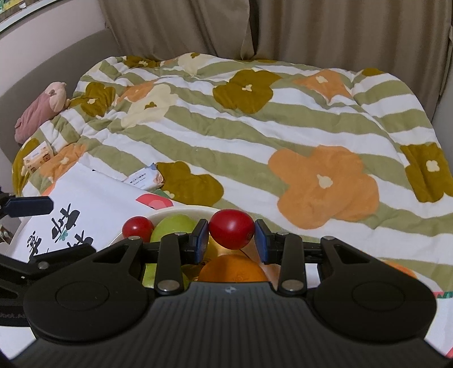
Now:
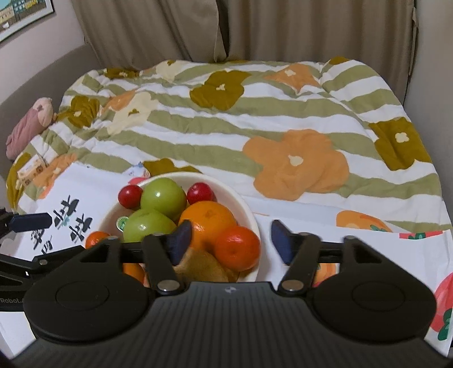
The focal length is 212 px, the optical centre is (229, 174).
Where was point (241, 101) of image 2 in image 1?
[269, 106]
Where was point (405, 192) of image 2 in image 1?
[431, 228]
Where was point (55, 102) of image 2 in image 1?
[69, 87]
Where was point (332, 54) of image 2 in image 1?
[365, 64]
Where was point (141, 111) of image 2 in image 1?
[159, 105]
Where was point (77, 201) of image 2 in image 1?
[78, 213]
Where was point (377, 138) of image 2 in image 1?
[408, 164]
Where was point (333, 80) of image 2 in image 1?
[365, 93]
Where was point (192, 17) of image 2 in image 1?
[221, 9]
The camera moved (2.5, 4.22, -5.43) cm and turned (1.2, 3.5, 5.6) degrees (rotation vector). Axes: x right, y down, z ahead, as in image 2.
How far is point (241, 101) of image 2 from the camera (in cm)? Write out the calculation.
Match in image 1: (269, 106)
Lens distortion: small
With the camera's turn undone = (269, 106) rotated by (-1.2, -3.5, -5.6) degrees = (249, 109)
Shift in x = 249 - 241 = 8 px, too small to triangulate
Depth by eye: about 70.3 cm
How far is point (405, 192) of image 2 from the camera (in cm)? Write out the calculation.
Match in image 1: (431, 228)
Lens distortion: too large to triangulate
Depth by eye: about 37.8 cm
